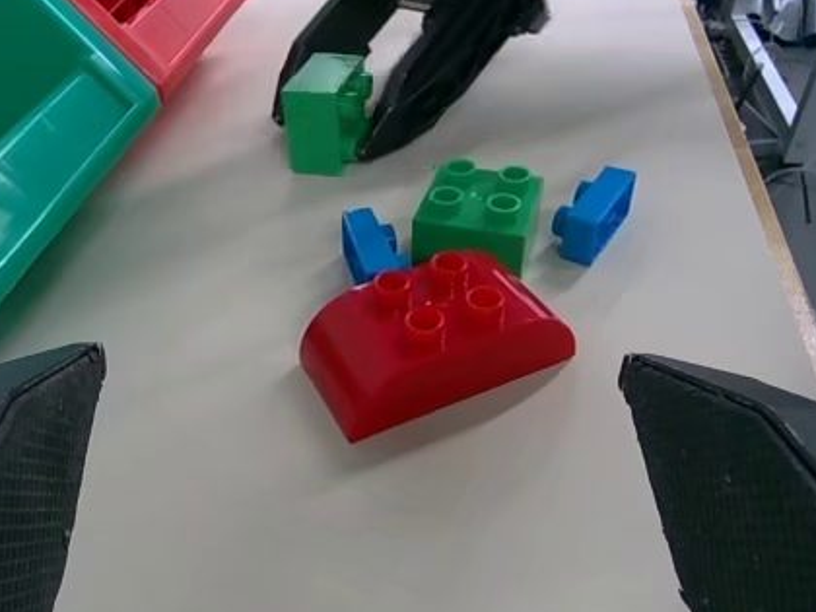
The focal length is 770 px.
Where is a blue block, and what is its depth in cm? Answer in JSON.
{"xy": [589, 222], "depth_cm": 22.9}
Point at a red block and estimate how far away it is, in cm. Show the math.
Pixel: (438, 333)
Endpoints: (311, 379), (533, 294)
Apparent size = sqrt((533 - 311)^2 + (379 - 294)^2) = 238 px
True size ≈ 6.2 cm
Depth = focal length * true size / apparent size = 770 * 6.2 / 238 = 20.1 cm
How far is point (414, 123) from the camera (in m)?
0.290
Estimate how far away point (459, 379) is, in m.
0.195
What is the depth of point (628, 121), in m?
0.300
